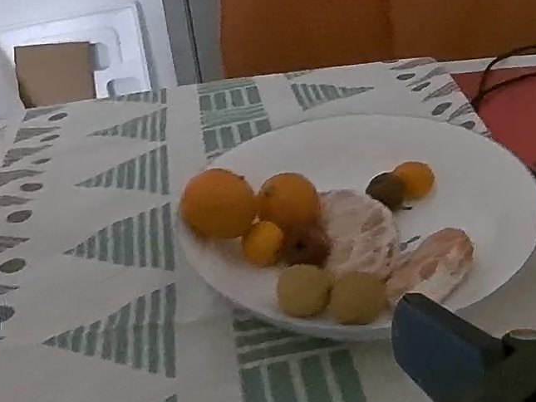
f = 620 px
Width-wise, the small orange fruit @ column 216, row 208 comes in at 4.2 centimeters.
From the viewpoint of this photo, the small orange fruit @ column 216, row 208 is 33.8 centimeters away.
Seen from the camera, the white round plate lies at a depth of 33.8 centimeters.
